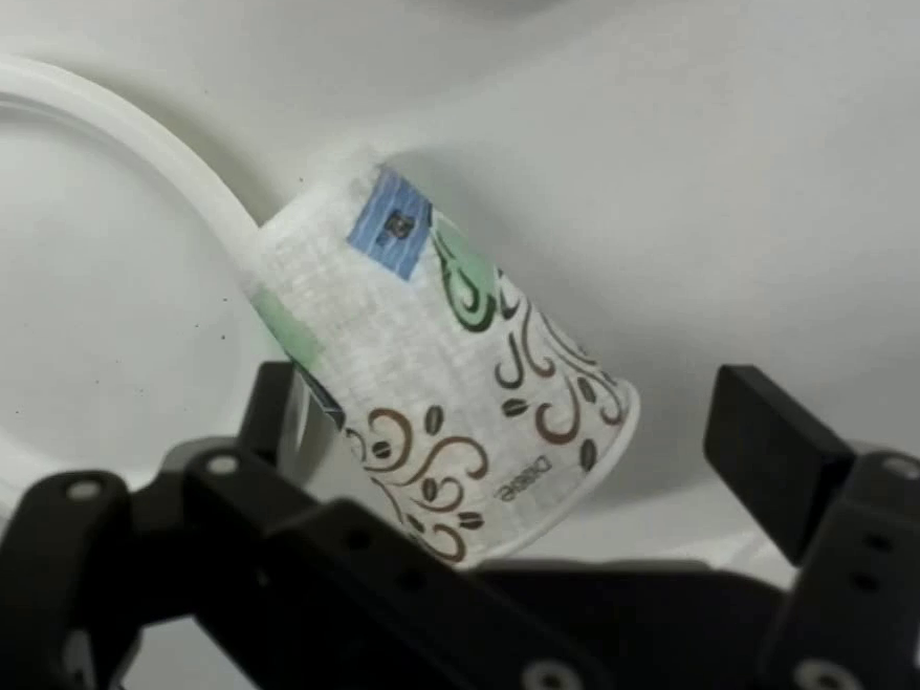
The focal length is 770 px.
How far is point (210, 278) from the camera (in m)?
0.30
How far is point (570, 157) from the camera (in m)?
0.24
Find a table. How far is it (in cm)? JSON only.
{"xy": [781, 198], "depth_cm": 23.4}
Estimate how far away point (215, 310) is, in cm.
30.7
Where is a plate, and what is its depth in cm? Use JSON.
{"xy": [37, 281], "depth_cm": 32.4}
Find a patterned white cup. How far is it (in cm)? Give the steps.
Location: (435, 354)
Endpoints: (265, 223), (571, 507)
Apparent size = √((571 - 265)² + (507 - 223)²) = 417 px
True size ≈ 11.4 cm
Depth = focal length · true size / apparent size = 770 · 11.4 / 417 = 21.1 cm
